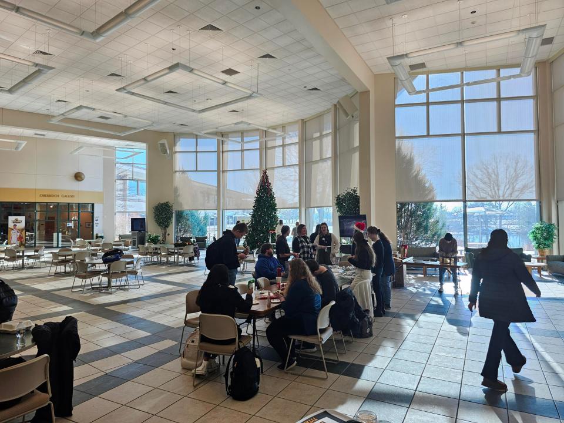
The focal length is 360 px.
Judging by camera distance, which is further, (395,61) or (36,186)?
(36,186)

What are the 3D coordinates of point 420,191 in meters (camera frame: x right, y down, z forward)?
(4.67, -0.66, 12.08)

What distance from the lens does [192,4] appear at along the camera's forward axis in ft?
25.2

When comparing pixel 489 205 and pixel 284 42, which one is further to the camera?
pixel 489 205

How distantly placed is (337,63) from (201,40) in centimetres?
360

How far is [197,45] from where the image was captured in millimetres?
9625

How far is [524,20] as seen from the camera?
8508 mm

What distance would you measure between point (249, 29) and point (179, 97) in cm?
614

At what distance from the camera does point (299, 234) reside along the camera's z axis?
788 cm

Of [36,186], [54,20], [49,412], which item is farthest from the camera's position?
[36,186]

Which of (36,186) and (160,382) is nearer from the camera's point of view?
(160,382)

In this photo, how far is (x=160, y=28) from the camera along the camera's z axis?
341 inches

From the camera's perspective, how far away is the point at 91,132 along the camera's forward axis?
17156 millimetres

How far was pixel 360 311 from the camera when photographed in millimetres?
5285

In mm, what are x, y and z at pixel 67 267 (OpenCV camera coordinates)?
(-8200, 2120, 13664)

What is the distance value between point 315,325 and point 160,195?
1739cm

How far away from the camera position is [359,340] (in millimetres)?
5125

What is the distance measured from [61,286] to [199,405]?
8.06 metres

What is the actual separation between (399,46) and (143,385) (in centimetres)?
995

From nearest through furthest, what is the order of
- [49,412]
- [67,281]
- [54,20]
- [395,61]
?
[49,412] → [54,20] → [395,61] → [67,281]

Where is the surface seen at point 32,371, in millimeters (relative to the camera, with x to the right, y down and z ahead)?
(-1755, 1124, 2512)

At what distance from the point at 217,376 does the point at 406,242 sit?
382 inches

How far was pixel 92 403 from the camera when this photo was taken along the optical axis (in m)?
3.40
